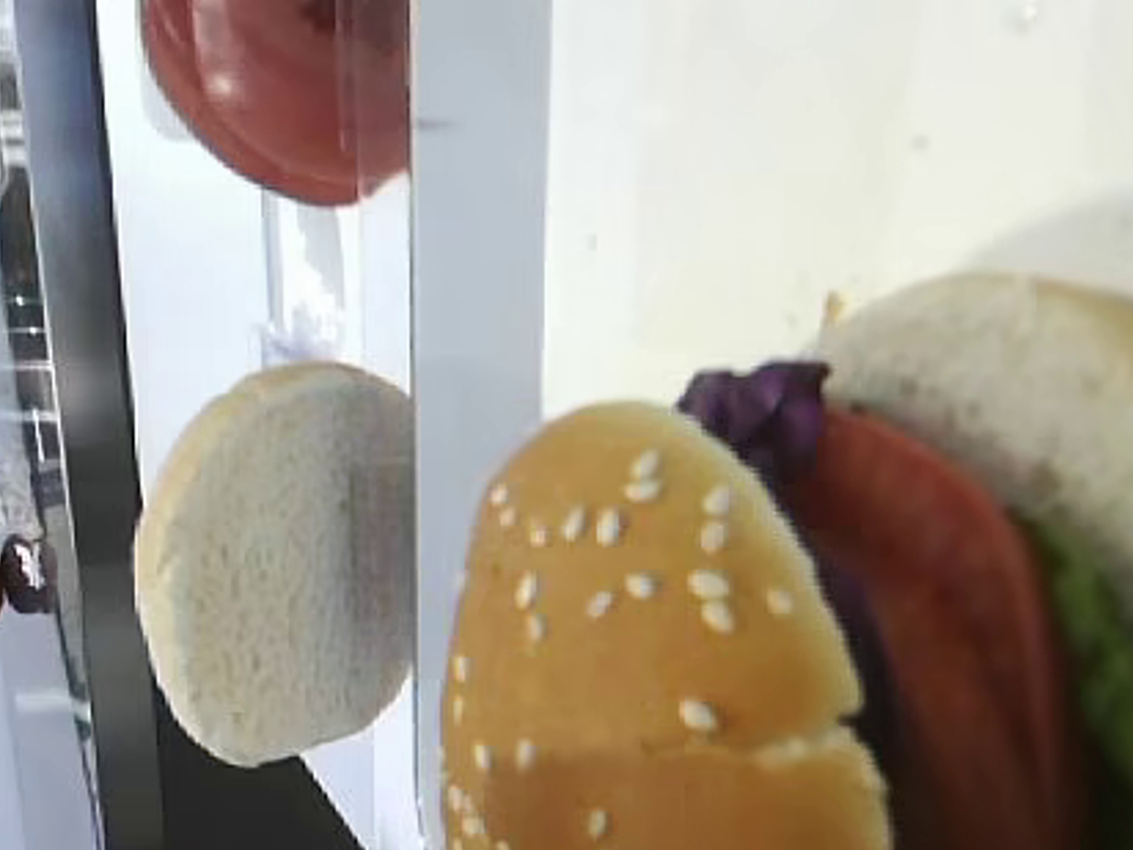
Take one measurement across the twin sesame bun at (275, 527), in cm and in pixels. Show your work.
Actual size ≈ 8.1 cm
Edges: (275, 369), (275, 757)
Apparent size = 757 − 369 = 388 px
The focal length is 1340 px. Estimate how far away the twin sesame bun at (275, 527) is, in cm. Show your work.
Depth = focal length × actual size ÷ apparent size = 1340 × 8.1 ÷ 388 = 28.0 cm
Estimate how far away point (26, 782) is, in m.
1.648
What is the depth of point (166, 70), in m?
0.270
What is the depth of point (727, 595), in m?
0.099
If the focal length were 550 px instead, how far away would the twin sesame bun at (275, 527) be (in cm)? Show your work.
Depth = focal length × actual size ÷ apparent size = 550 × 8.1 ÷ 388 = 11.5 cm
